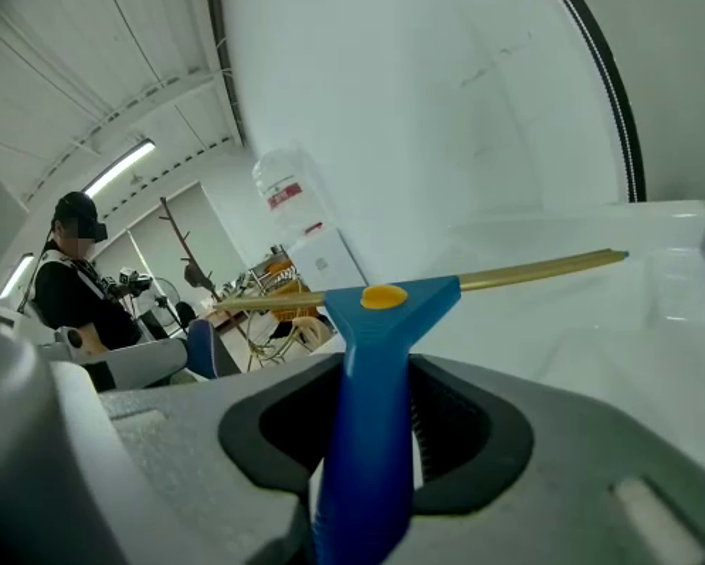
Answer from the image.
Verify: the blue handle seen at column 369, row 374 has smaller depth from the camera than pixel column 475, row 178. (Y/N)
Y.
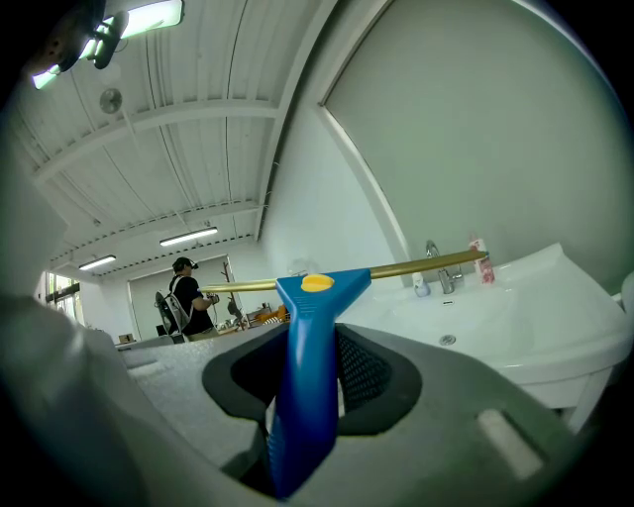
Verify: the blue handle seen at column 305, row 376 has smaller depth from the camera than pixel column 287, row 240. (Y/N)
Y.
